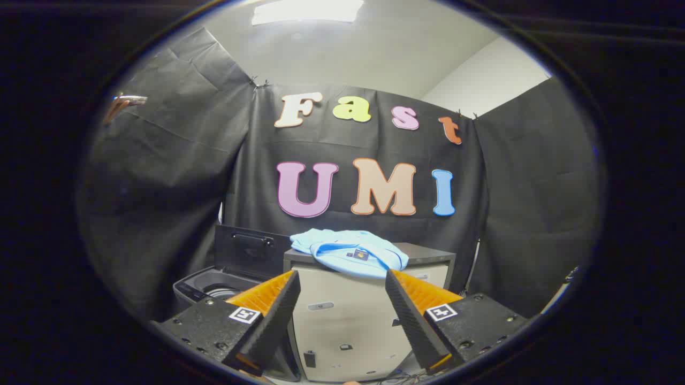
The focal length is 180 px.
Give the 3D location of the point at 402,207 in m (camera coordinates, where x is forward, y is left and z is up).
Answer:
(0.878, -0.285, -0.049)

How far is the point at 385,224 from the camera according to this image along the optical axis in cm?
85.8

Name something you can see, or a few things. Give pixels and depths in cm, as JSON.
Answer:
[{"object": "beige cabinet", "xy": [348, 315], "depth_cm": 32.6}, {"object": "dark washing machine", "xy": [214, 289], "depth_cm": 43.9}, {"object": "light blue garment", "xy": [350, 252], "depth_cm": 34.4}]

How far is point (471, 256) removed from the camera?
92.5 cm

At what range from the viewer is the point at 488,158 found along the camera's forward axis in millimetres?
944

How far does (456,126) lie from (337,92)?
91.0 cm

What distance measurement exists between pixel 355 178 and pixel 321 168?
177 millimetres

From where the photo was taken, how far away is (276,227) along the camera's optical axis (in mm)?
823

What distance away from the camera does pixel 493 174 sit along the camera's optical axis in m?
0.907

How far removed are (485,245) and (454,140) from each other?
87.6 centimetres

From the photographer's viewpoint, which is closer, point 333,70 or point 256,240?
point 256,240

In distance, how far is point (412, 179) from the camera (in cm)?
91.2

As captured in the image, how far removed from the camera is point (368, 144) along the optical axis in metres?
0.927

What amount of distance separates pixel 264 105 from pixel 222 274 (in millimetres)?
1125

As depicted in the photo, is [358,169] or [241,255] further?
[358,169]

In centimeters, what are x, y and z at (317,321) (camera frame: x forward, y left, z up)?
(31.7, 7.2, -33.6)

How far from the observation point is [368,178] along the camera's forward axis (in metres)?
0.881

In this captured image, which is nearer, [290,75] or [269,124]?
[269,124]
